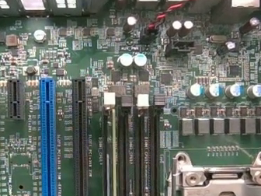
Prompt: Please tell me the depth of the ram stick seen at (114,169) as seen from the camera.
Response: ~7.5 in

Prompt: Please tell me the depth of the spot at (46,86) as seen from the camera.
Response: ~7.5 in

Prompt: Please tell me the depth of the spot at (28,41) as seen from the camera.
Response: ~7.8 in

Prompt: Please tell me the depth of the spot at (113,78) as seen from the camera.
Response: ~8.0 in

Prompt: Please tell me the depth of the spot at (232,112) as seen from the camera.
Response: ~8.4 in

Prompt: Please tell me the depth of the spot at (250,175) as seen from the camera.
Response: ~8.2 in

